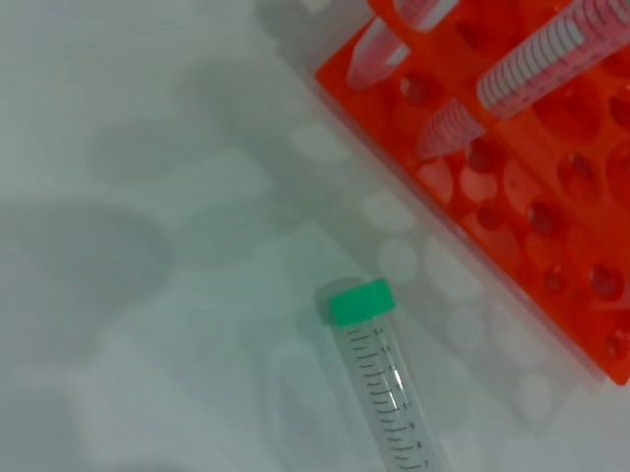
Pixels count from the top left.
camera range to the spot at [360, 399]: 21 centimeters
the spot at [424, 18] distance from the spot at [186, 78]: 9 centimeters
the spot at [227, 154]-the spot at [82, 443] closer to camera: The spot at [82, 443]
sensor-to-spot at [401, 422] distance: 20 centimeters
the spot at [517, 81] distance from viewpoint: 17 centimeters
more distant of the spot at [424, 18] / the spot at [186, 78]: The spot at [186, 78]
